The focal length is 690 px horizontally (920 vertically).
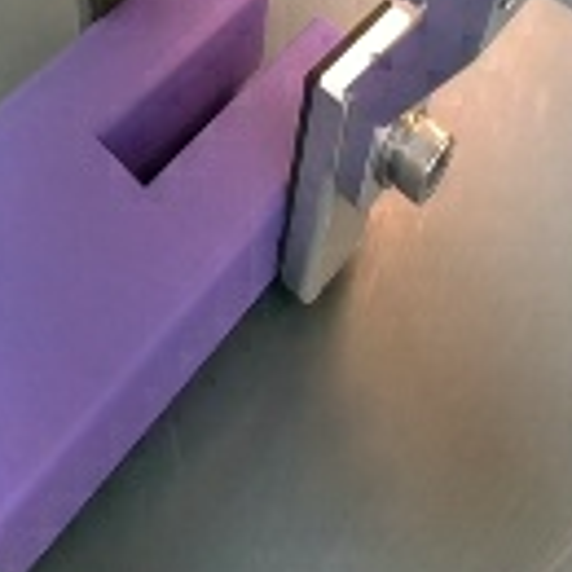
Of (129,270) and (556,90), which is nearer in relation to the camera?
(129,270)

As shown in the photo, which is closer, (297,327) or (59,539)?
(59,539)

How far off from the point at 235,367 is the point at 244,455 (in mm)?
14

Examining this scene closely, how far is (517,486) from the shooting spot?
0.133m

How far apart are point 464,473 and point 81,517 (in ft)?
0.228

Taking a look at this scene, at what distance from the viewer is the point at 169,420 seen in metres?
0.128

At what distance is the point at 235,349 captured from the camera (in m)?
0.137

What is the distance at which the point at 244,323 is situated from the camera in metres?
0.140

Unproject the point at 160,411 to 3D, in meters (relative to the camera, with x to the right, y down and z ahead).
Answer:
(-0.023, 0.017, 0.124)

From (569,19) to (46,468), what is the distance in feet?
0.527

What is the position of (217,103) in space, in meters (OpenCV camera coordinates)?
(-0.016, -0.032, 0.160)

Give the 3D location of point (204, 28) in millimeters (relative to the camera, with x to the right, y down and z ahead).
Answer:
(-18, -42, 148)

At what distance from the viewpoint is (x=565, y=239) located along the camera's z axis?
160mm

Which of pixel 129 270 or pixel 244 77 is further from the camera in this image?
pixel 244 77

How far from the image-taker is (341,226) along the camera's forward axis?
5.20 inches

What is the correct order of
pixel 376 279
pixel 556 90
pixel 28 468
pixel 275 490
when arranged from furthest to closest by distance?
pixel 556 90
pixel 376 279
pixel 275 490
pixel 28 468

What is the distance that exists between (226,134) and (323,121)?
2.7cm

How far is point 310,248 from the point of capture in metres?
0.132

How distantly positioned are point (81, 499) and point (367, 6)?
0.407ft

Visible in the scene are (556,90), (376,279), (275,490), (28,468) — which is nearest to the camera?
(28,468)

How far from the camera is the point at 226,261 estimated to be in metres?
0.122

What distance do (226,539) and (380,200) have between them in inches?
2.69

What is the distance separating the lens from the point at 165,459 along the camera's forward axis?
0.125 meters
